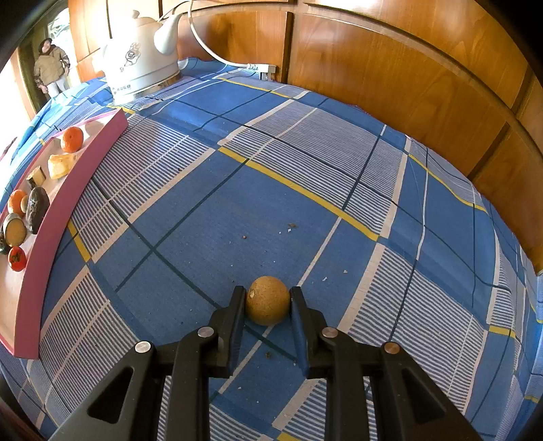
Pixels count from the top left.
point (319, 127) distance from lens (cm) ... 21.7
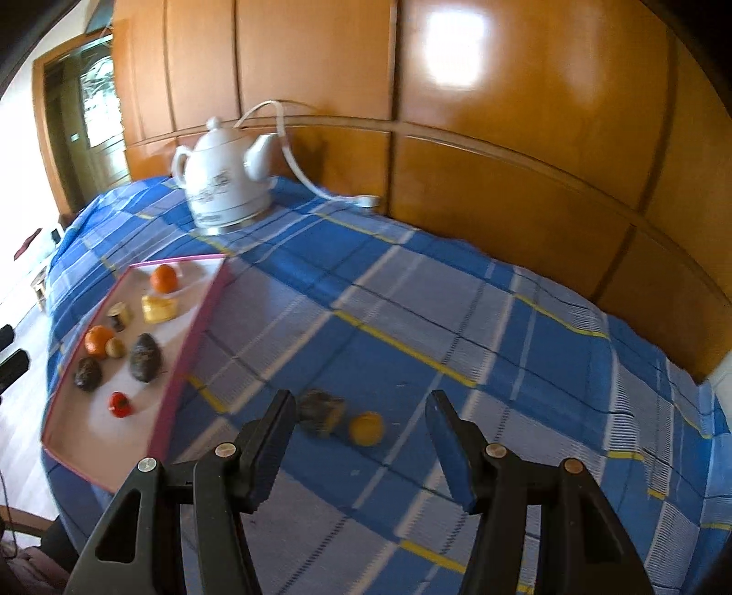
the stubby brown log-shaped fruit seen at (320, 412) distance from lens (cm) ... 19.6
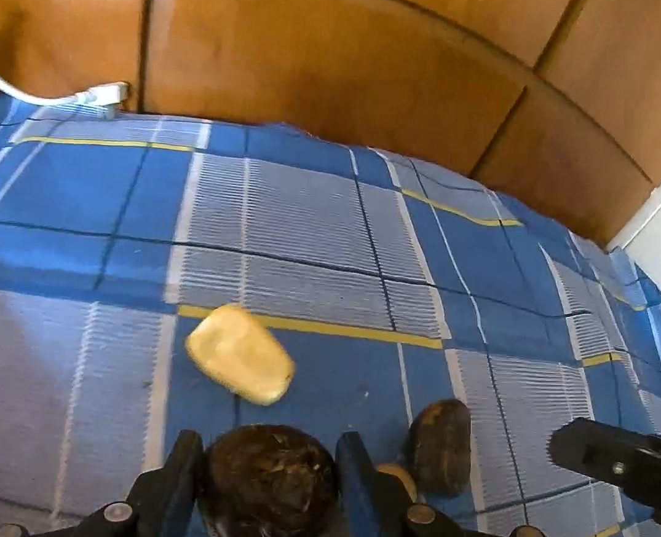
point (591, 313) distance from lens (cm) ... 31.4
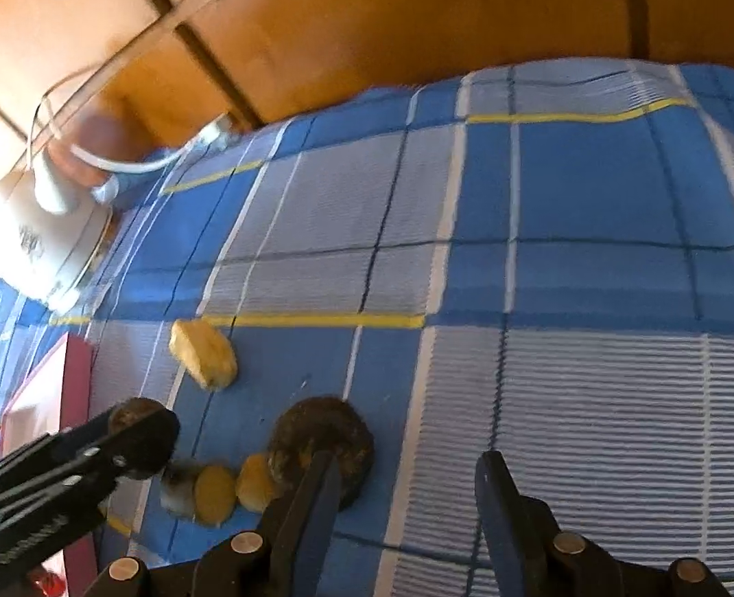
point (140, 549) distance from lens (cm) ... 20.5
